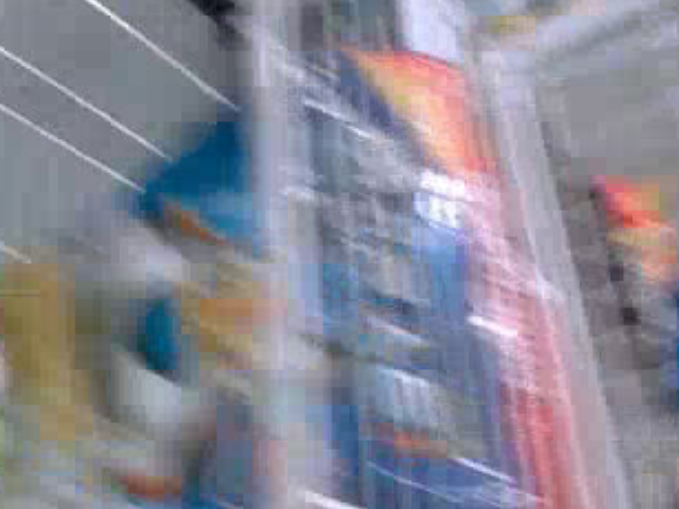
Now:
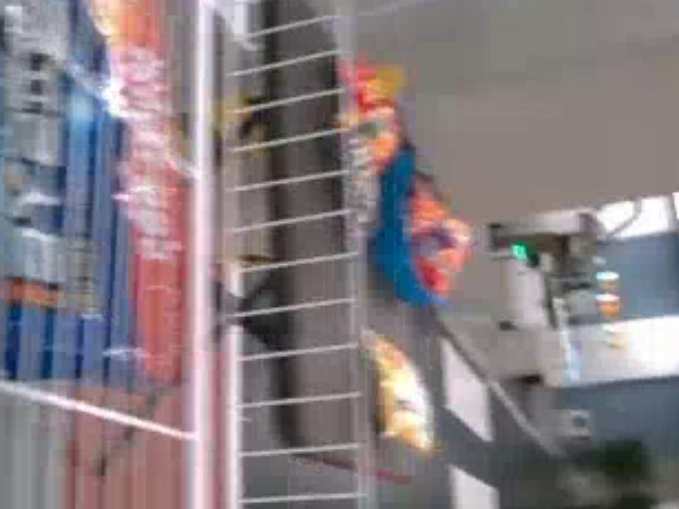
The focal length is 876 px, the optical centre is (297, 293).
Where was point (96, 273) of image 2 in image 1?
[460, 408]
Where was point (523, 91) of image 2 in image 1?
out of view
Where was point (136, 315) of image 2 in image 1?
[513, 453]
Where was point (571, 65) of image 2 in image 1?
out of view
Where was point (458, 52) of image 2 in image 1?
out of view
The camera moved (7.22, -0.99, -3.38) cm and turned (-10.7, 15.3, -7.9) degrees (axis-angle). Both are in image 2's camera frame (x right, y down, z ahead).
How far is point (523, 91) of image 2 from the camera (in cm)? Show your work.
Same point in image 1: out of view, so can't triangulate
Estimated depth ≈ 185.8 cm
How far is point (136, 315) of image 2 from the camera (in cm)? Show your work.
Same point in image 1: (513, 453)
Lens distortion: small
With the camera's turn undone = (513, 453) rotated by (10.7, -15.3, 7.9) degrees = (261, 296)
Shift in x = 261 - 136 = 125 px
Pixels from centre = 261 - 297 = -36 px
Depth = (focal length × move right - pixels from centre × move ahead) / shift = (876 × 7.22 - (-36) × (-3.38)) / 125 = (6324.72 - 121.68) / 125 = 6203.04 / 125 = 49.6 cm
